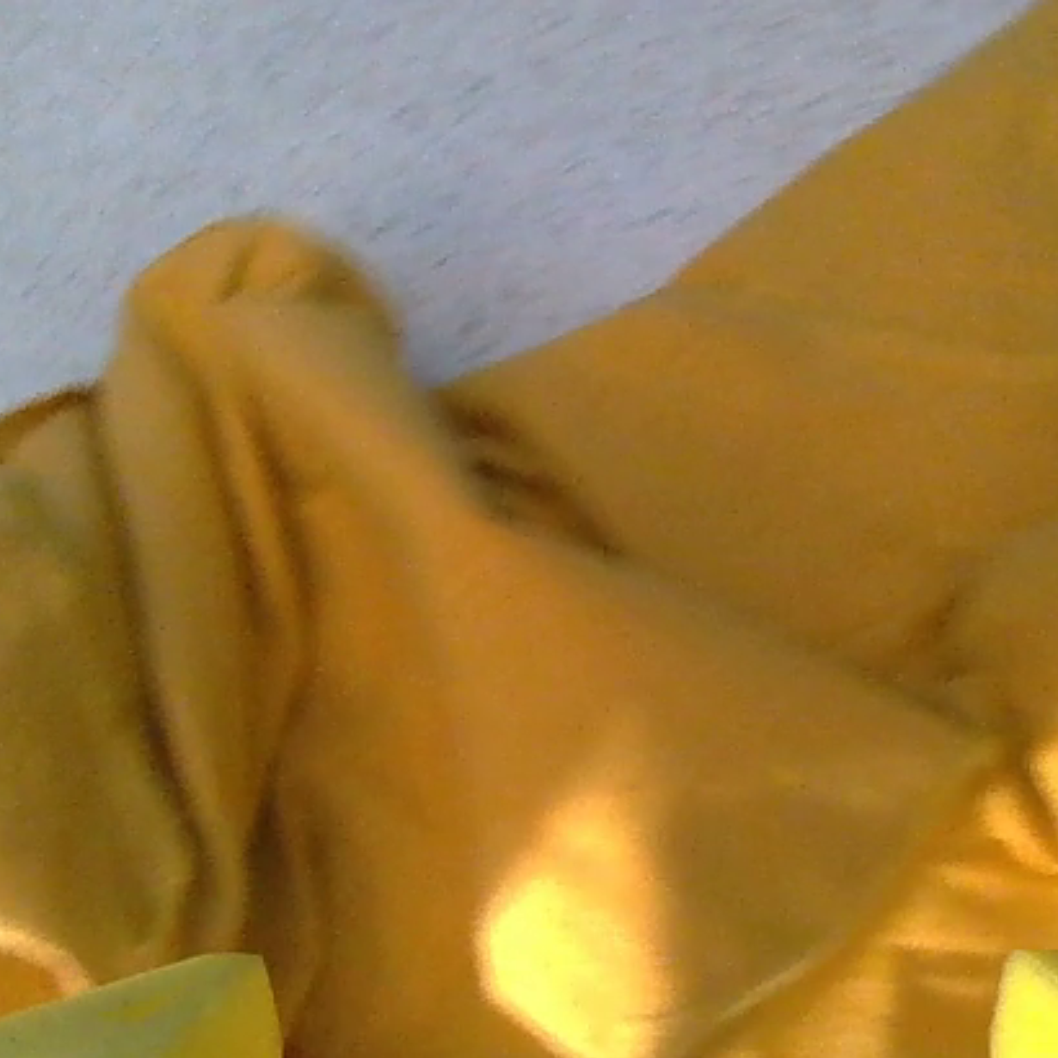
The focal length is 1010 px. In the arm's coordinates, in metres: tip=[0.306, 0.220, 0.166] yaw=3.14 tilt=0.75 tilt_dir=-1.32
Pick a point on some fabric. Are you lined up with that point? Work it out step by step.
Fabric: at (633, 710)
Going straight down, the gripper lands at: (741, 960)
Error right in the picture: about -0.014 m
Error up in the picture: about 0.040 m
Picture right, in the arm's axes = (cos(yaw), sin(yaw)) = (cos(3.14), sin(3.14)) = (-1.000, 0.002)
Picture up, in the arm's axes = (-sin(yaw), cos(yaw)) = (-0.002, -1.000)
Move = error right * picture right + error up * picture up = -0.014 * (-1.000, 0.002) + 0.040 * (-0.002, -1.000) = (0.014, -0.040) m
New position = tip + move = (0.306, 0.220) + (0.014, -0.040) = (0.320, 0.180) m
Length of the move = sqrt(0.014^2 + (-0.040)^2) = 0.042 m
Lined up (within 0.02 m)? 0.042 >= 0.02, so no
